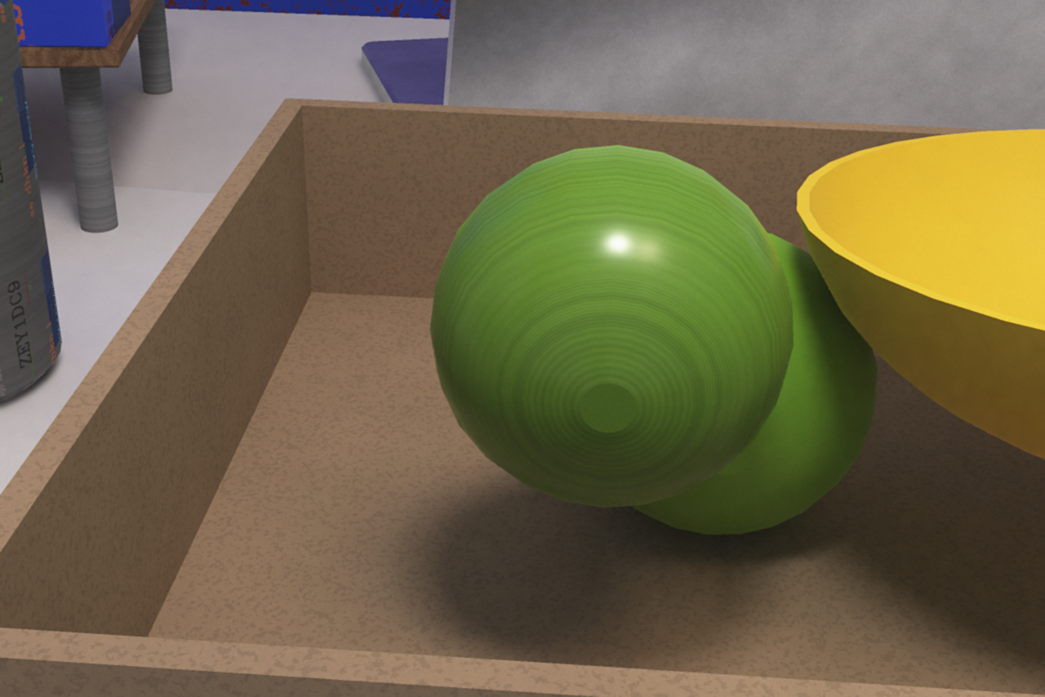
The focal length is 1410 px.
Q: i need the depth for the point at (x=909, y=207)
Answer in a sentence.
A: The distance from the camera to the point at (x=909, y=207) is 408 mm.
Q: How much greater is the camera distance to the point at (x=375, y=81) than to the point at (x=522, y=130)? Answer in a sentence.
A: The difference in camera distance, the point at (x=375, y=81) minus the point at (x=522, y=130), is 265 mm.
Q: I'd like the distance from the camera to the point at (x=356, y=335). Answer in a sentence.
A: The point at (x=356, y=335) sits 495 mm from the camera.
Q: Tell me if the point at (x=742, y=30) is farther away than the point at (x=953, y=244). Reply YES or NO.
A: YES
